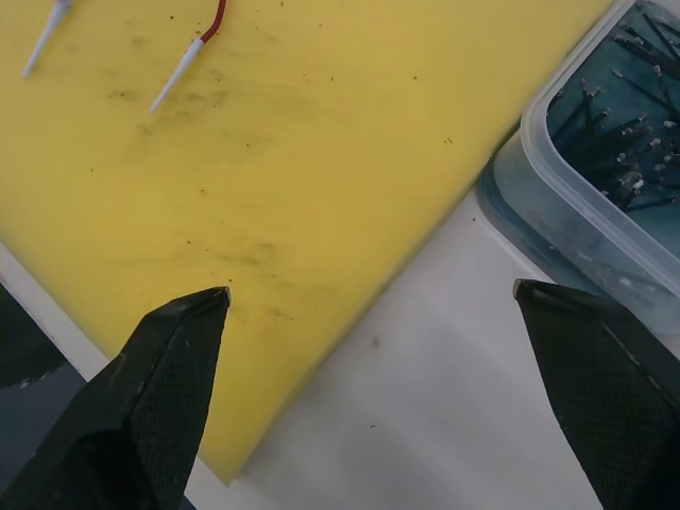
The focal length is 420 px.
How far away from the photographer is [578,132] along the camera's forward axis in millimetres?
218

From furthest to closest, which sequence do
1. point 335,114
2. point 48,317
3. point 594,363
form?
point 335,114, point 48,317, point 594,363

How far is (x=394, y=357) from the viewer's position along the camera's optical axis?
183mm

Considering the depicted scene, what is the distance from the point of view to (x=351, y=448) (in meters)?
0.171

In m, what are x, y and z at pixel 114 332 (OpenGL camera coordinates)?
(-0.088, -0.030, -0.159)

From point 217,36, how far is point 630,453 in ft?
0.716

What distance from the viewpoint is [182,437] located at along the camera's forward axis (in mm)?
73

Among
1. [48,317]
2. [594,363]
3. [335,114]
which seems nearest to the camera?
[594,363]

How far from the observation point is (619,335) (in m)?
0.068

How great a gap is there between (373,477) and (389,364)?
0.045 metres

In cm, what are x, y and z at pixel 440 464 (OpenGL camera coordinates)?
(4.1, -8.9, -17.6)

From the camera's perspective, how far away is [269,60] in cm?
20.1

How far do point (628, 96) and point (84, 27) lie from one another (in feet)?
0.920

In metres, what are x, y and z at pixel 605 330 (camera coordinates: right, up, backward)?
(0.044, -0.013, -0.070)

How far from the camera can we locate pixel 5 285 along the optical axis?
0.532ft

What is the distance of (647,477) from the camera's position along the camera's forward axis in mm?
61

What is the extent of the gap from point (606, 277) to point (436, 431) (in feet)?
0.383

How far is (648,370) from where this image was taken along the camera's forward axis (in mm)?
62

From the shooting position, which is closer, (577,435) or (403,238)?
(577,435)

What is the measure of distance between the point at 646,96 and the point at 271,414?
259mm

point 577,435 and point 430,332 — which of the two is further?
point 430,332

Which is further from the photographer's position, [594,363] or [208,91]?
[208,91]

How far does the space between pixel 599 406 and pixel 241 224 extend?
14.2 cm
